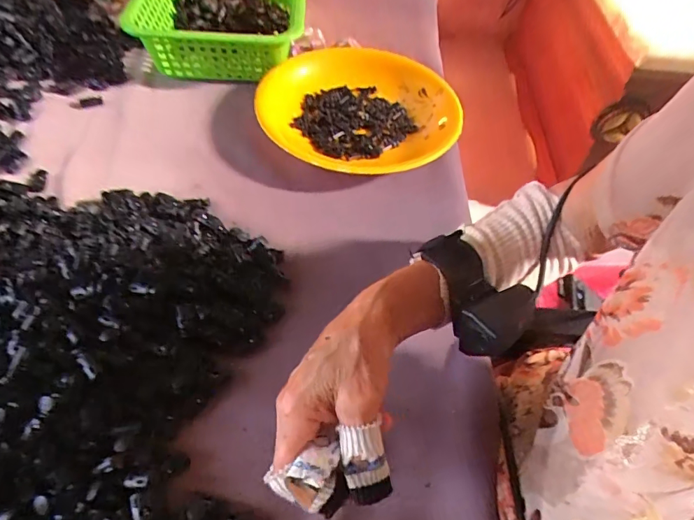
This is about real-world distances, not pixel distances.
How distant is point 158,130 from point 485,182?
1.721 m

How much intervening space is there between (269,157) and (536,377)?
14.27 inches

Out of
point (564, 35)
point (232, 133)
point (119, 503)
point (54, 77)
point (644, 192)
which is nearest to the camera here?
point (644, 192)

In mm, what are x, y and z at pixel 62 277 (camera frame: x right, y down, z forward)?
(-233, 15, 372)

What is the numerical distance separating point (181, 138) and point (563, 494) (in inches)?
19.52

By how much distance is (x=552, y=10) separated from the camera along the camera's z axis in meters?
1.422

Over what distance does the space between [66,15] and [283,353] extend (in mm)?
614

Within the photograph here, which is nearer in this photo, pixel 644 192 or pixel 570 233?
pixel 644 192

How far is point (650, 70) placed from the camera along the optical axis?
2.913 ft

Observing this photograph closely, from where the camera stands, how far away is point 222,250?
0.423 m

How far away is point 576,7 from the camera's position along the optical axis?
142.0 cm

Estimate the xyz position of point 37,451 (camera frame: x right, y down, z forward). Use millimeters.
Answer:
(-207, 128, 304)

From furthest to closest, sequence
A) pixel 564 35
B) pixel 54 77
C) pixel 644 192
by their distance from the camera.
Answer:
pixel 564 35 → pixel 54 77 → pixel 644 192

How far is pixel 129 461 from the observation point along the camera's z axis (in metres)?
0.314

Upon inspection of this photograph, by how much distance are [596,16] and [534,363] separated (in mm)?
1461

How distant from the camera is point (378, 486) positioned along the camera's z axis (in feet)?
0.827

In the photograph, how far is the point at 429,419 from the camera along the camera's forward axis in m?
0.372

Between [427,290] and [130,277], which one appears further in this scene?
[130,277]

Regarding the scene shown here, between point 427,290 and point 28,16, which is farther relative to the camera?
point 28,16

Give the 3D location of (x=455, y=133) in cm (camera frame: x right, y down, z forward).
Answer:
(12.8, -14.9, 53.4)

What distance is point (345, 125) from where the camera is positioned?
0.576 m

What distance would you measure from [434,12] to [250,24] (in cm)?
36.0

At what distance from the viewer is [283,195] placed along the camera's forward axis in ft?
1.650
